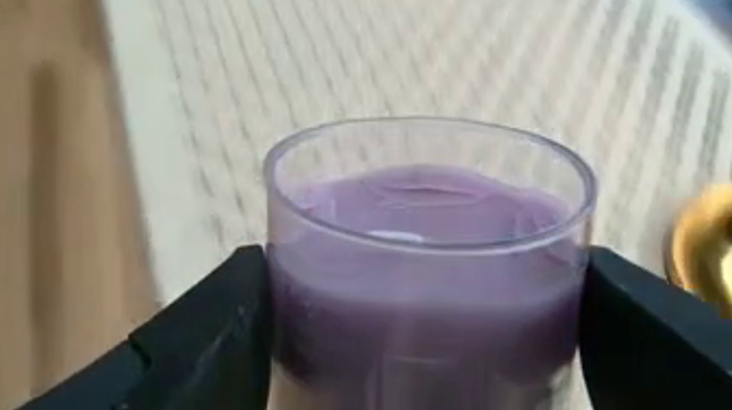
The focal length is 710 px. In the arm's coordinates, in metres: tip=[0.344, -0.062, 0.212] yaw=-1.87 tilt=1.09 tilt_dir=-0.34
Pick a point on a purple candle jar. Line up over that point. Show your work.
Purple candle jar: pixel (424, 304)
Going straight down, the gripper lands at: (436, 274)
Offset right in the image ≈ -0.005 m
Offset up in the image ≈ -0.013 m
Image right, in the arm's axes = (cos(yaw), sin(yaw)) = (cos(-1.87), sin(-1.87)) = (-0.295, -0.956)
Image up, in the arm's axes = (-sin(yaw), cos(yaw)) = (0.956, -0.295)
Move = offset right × image right + offset up × image up = -0.005 × (-0.295, -0.956) + (-0.013) × (0.956, -0.295) = (-0.011, 0.009) m
Target = tip + move = (0.344, -0.062) + (-0.011, 0.009) = (0.333, -0.053) m
Length of the move = √((-0.011)² + 0.009²) = 0.014 m
Already lined up (within 0.02 m)? 0.014 < 0.02, so yes
